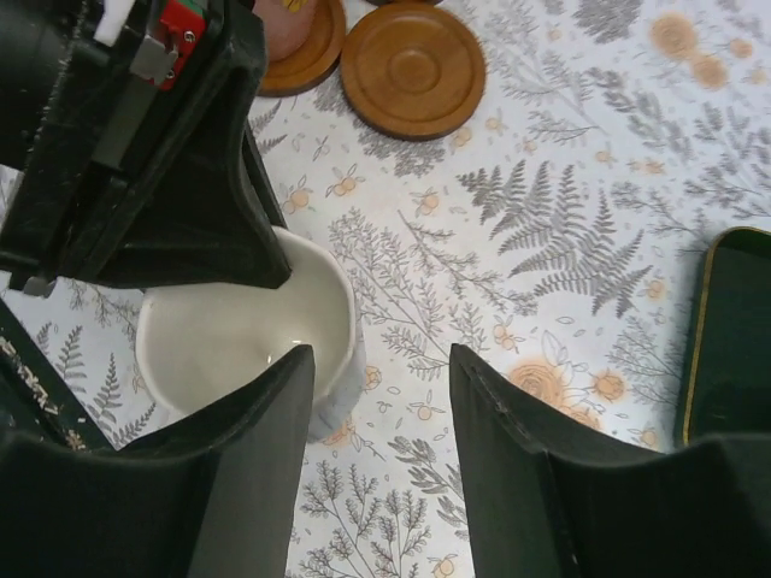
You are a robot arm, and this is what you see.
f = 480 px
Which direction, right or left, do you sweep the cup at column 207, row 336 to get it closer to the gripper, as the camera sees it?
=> right
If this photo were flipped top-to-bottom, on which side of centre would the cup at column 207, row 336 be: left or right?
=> left
